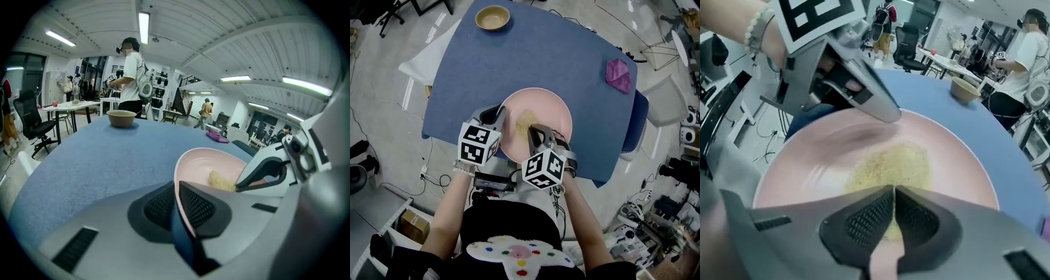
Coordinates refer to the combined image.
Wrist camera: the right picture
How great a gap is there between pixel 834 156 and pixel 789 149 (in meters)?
0.050

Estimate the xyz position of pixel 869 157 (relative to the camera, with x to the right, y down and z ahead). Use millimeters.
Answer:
(-8, 22, 148)

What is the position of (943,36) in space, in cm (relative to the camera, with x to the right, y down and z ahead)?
(224.4, -359.1, 259.3)

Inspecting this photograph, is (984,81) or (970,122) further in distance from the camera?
(984,81)

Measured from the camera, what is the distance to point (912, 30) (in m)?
1.406

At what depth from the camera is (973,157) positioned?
12.6cm

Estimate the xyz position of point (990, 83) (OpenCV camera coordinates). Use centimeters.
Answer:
(211.8, -103.6, 132.7)

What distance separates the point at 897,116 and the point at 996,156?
9.88 inches

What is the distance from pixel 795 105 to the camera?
0.410 feet

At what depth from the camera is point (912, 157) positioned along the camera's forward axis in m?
0.123

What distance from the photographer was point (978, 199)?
0.105 m

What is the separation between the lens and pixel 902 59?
163.5 cm

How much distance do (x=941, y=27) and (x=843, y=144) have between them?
4892 mm

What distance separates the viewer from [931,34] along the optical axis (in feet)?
9.036

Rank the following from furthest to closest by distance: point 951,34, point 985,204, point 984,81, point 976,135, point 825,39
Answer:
point 951,34 > point 984,81 > point 976,135 > point 985,204 > point 825,39

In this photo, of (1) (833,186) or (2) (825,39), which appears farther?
(1) (833,186)

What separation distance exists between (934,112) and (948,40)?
4.798 metres

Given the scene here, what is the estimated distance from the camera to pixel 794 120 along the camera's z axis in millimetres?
170

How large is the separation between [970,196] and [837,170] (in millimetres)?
172

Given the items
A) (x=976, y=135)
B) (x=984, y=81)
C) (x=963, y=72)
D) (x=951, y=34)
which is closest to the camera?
(x=976, y=135)

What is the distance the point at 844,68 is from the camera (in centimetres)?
9.7

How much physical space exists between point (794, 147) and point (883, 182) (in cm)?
10.1

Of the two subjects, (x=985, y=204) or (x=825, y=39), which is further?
(x=985, y=204)
